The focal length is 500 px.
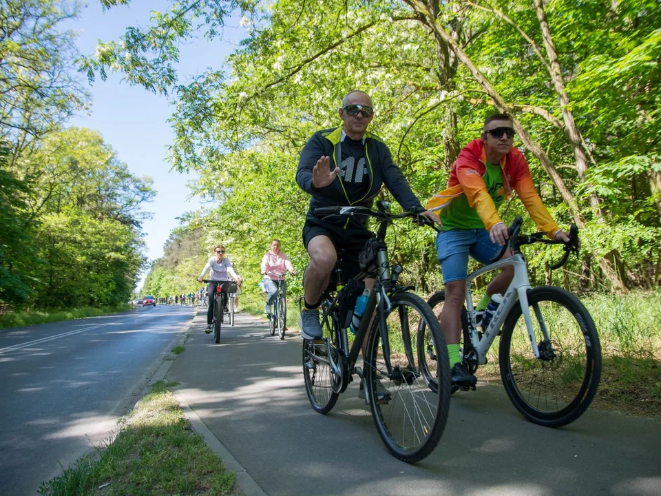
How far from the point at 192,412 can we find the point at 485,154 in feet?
9.93

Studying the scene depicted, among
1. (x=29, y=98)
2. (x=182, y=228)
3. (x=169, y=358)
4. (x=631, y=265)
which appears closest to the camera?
(x=169, y=358)

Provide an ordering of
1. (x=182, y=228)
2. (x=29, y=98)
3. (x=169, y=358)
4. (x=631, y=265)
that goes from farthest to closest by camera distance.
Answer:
(x=182, y=228), (x=29, y=98), (x=631, y=265), (x=169, y=358)

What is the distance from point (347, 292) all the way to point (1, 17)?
66.4 feet

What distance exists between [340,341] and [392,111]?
6.90 m

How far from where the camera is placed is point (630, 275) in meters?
10.2

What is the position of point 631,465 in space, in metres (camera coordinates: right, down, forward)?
(1.50, 1.08, 2.50)

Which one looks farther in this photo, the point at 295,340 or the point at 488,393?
the point at 295,340

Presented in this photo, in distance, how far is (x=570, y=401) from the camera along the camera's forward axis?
10.2 feet

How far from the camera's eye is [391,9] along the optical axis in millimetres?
9633

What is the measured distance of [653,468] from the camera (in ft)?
8.02

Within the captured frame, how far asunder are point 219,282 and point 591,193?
6863 mm

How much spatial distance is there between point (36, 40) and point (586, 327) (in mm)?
21810

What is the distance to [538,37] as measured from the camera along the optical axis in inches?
458

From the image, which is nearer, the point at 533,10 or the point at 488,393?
the point at 488,393

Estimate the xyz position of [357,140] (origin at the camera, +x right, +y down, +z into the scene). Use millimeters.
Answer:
(201, -798, 3730)

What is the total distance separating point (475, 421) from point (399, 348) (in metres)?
0.88

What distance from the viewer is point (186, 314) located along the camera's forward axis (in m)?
26.4

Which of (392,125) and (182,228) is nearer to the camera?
(392,125)

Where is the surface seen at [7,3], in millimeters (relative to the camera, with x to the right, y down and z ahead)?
(-11407, -8612, 17764)

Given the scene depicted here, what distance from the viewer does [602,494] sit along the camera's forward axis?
2223 millimetres

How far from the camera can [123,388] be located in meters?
5.44

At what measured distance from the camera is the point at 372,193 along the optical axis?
12.4 ft
